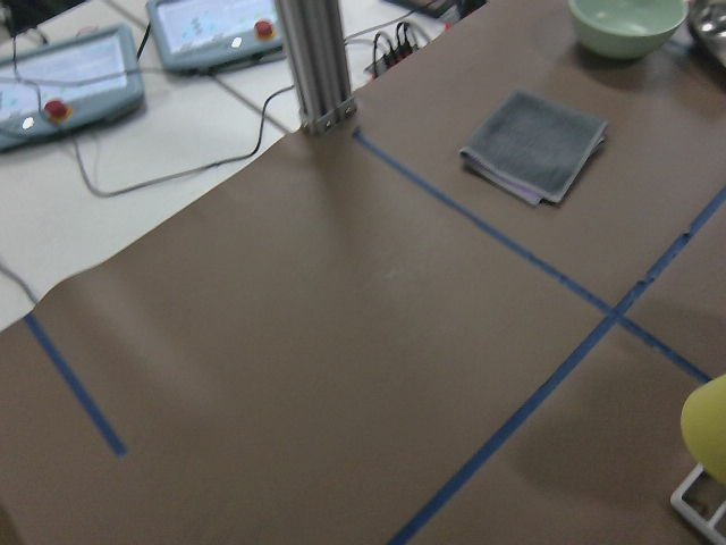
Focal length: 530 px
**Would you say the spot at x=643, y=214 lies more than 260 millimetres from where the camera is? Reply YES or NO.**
YES

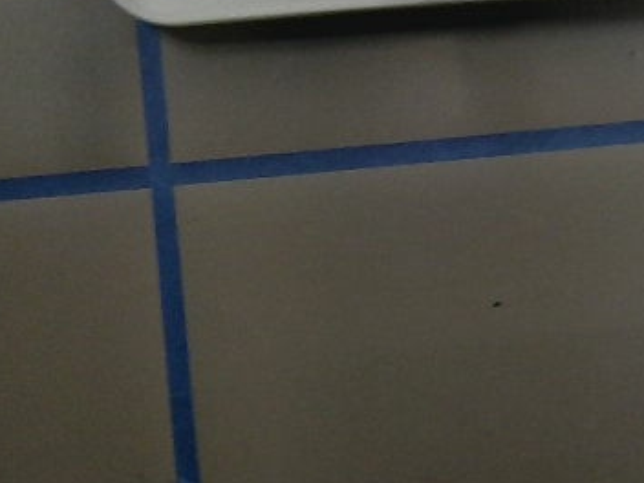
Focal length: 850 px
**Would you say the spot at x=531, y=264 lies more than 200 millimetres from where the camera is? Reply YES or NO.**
YES

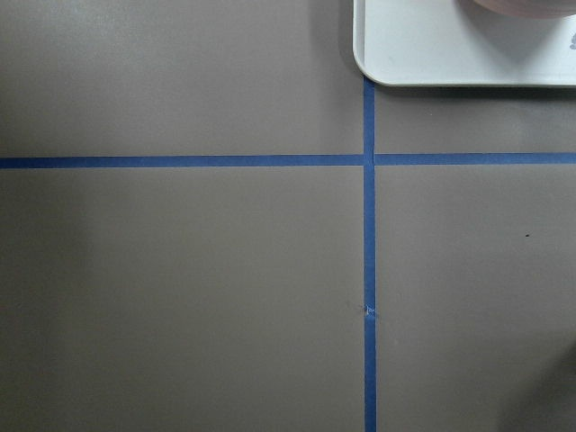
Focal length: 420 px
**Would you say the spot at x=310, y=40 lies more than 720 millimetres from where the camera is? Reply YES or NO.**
NO

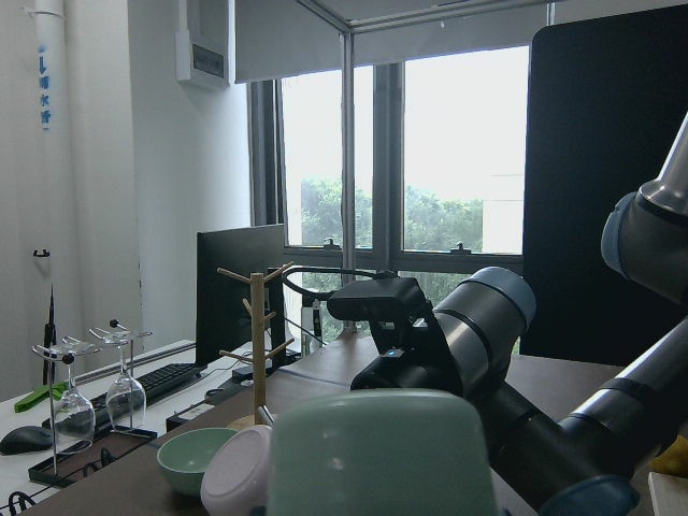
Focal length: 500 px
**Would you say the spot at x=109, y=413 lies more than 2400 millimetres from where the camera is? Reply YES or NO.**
NO

